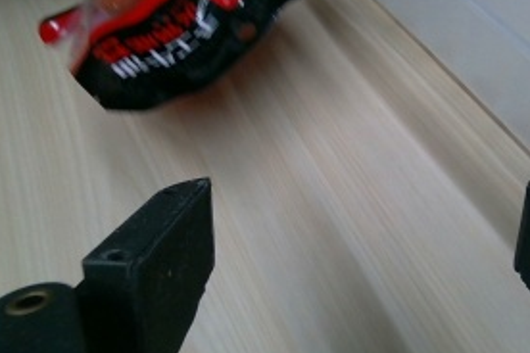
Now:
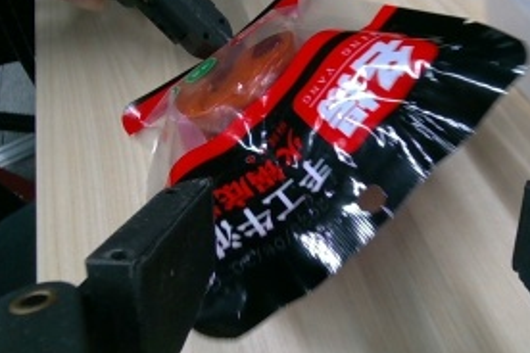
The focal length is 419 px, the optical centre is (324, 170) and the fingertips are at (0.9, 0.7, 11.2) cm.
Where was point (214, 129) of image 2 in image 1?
[125, 10]
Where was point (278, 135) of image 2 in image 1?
[177, 6]
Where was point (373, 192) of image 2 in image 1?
[248, 29]
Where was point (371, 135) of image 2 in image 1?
out of view
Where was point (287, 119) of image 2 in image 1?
out of view
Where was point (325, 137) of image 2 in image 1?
[213, 0]
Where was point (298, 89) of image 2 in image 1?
out of view
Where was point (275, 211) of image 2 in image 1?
[176, 53]
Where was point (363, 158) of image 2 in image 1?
[242, 9]
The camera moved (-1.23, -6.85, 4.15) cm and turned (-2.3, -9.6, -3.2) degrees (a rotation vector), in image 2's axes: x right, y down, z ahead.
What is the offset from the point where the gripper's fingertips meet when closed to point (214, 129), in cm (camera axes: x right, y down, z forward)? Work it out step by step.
Same point in image 1: (125, 10)
Lens distortion: small
Corrected for the turn = (125, 10) rotated by (2.3, 9.6, 3.2) degrees = (212, -8)
Parallax in y = -8 - 129 = -137 px
Pixels from centre = -8 - 170 = -178 px
Depth = (focal length * move down - pixels from centre * move ahead) / parallax = (419 * (-6.85) - (-178) * 4.15) / (-137) = (-2870.15 - (-738.7)) / (-137) = -2131.45 / (-137) = 15.6 cm
Right of the camera = (x - centre x) * depth / focal length = (214 - 324) * 15.6 / 419 = -4.1 cm
Down from the camera = (y - centre y) * depth / focal length = (129 - 170) * 15.6 / 419 = -1.5 cm
Offset = (right, down, depth) - fingertips = (-4.1, -1.5, 15.6) - (0.9, 0.7, 11.2) = (-5.0, -2.2, 4.4) cm
Would closing now pinch that exact spot? no
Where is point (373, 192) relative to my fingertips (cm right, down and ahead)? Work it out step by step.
Same point in image 1: (248, 29)
Lens distortion: small
Corrected for the turn = (248, 29) rotated by (2.3, 9.6, 3.2) degrees = (327, 10)
Parallax in y = 10 - 192 = -182 px
Pixels from centre = 10 - 170 = -160 px
Depth = (focal length * move down - pixels from centre * move ahead) / parallax = (419 * (-6.85) - (-160) * 4.15) / (-182) = (-2870.15 - (-664)) / (-182) = -2206.15 / (-182) = 12.1 cm
Right of the camera = (x - centre x) * depth / focal length = (373 - 324) * 12.1 / 419 = 1.4 cm
Down from the camera = (y - centre y) * depth / focal length = (192 - 170) * 12.1 / 419 = 0.6 cm
Offset = (right, down, depth) - fingertips = (1.4, 0.6, 12.1) - (0.9, 0.7, 11.2) = (0.5, -0.1, 0.9) cm
Would closing now pinch that exact spot? maybe
